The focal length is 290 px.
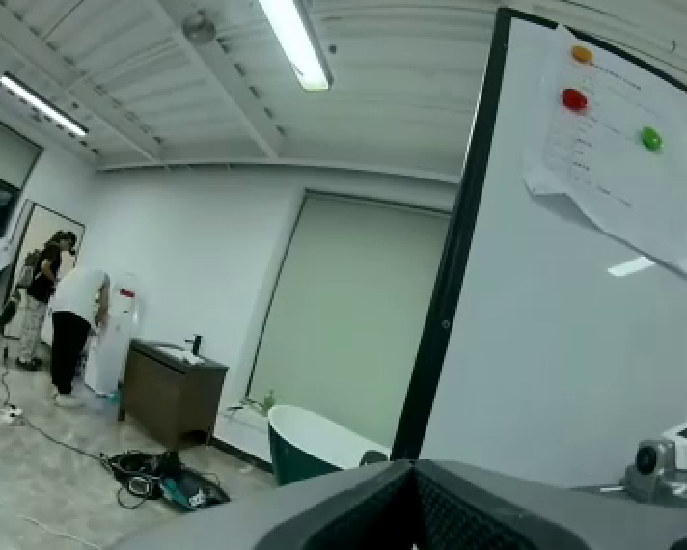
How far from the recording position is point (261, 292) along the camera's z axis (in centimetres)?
272.8

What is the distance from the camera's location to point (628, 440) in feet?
0.467

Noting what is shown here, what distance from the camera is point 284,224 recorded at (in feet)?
9.385

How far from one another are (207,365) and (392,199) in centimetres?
215.5

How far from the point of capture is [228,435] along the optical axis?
7.794 ft

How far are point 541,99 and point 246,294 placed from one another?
9.137 feet

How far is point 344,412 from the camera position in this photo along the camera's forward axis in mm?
2233

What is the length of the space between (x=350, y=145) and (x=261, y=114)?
2.761 feet

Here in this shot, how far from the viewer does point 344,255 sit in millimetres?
2625

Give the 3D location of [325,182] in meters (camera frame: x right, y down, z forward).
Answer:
(-0.191, -0.900, 2.864)

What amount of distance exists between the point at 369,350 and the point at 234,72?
8.111ft

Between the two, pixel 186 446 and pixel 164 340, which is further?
pixel 164 340

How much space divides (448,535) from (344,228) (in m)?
2.691

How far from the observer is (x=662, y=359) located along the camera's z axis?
152 mm

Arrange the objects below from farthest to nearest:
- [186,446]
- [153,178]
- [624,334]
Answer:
1. [153,178]
2. [186,446]
3. [624,334]

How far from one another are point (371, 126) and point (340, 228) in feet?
3.032

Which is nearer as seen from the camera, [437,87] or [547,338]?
[547,338]

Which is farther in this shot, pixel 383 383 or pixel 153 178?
pixel 153 178

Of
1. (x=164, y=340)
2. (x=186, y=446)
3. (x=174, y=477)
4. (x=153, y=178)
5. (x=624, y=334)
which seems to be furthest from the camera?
(x=153, y=178)

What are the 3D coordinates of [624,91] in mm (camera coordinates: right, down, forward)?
(330, -254, 237)

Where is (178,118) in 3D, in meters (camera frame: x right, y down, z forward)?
(-1.837, -1.721, 2.994)

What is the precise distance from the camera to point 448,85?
1.713m

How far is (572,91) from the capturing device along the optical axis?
240 millimetres
